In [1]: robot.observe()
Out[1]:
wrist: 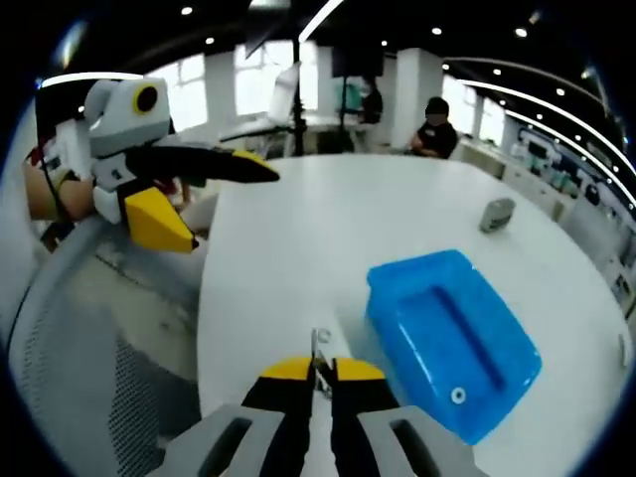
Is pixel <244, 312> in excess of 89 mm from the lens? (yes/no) Yes.
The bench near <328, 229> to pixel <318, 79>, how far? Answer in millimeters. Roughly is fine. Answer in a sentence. A straight line from the bench near <328, 229> to pixel <318, 79> would be 4203 mm long.
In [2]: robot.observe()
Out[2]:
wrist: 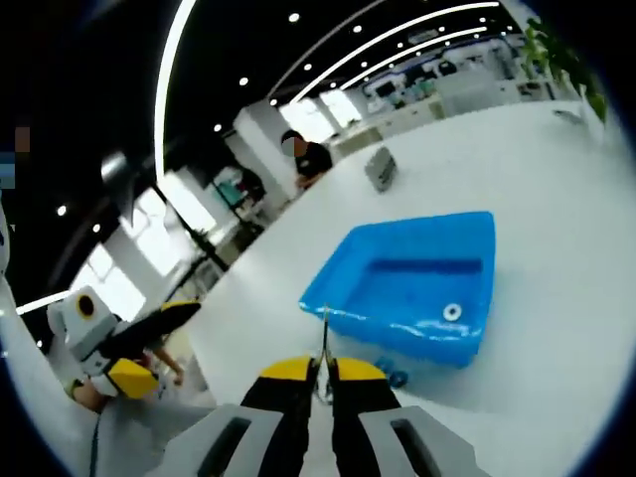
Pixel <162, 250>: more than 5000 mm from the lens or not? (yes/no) No.
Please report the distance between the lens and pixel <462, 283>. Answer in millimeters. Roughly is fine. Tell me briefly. Pixel <462, 283> lies at roughly 164 mm from the camera.
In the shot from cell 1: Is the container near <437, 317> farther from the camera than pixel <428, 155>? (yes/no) No.
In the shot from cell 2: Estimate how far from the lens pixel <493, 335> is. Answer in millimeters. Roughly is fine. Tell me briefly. The range from the camera to pixel <493, 335> is 112 mm.
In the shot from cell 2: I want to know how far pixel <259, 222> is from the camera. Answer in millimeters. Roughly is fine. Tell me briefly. The camera is separated from pixel <259, 222> by 2257 mm.
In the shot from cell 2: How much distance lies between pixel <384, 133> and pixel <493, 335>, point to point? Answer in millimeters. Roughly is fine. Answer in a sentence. Measured point to point, pixel <384, 133> and pixel <493, 335> are 2769 mm apart.
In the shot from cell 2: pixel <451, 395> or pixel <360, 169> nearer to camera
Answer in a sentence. Checking pixel <451, 395> against pixel <360, 169>, the one with less depth is pixel <451, 395>.
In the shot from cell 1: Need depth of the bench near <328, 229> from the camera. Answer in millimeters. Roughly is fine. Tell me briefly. The camera depth at the bench near <328, 229> is 325 mm.
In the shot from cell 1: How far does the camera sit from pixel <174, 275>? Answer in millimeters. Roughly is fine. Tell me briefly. The camera is separated from pixel <174, 275> by 211 mm.
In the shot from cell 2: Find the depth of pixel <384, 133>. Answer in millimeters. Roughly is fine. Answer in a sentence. From the look of it, pixel <384, 133> is 2282 mm from the camera.
